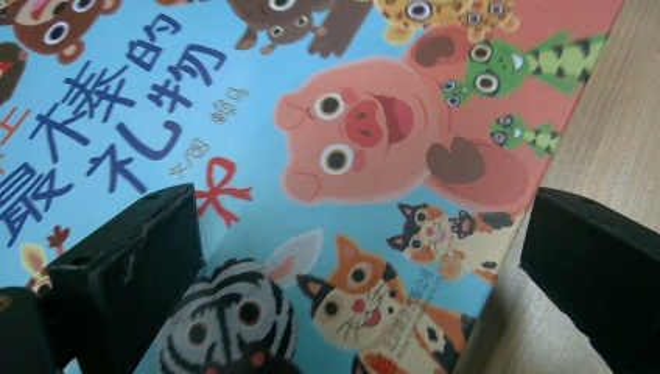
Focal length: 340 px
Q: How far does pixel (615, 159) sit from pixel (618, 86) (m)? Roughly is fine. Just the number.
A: 0.03
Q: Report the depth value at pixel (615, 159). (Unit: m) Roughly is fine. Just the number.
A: 0.13
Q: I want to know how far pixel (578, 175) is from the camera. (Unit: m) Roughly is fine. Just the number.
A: 0.13
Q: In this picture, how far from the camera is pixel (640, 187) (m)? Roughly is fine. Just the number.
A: 0.12
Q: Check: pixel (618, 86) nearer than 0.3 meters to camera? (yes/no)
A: yes
